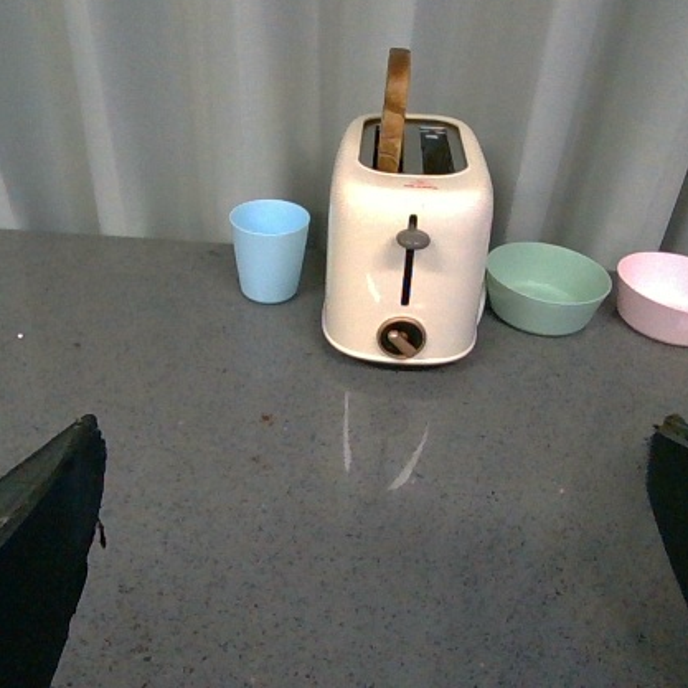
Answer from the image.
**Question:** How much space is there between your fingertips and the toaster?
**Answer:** ~387 millimetres.

